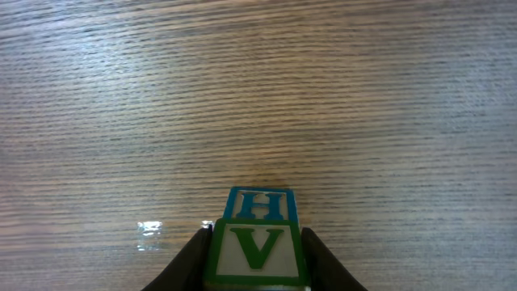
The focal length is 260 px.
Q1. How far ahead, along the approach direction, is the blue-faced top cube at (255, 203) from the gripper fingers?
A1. Still 1.6 cm.

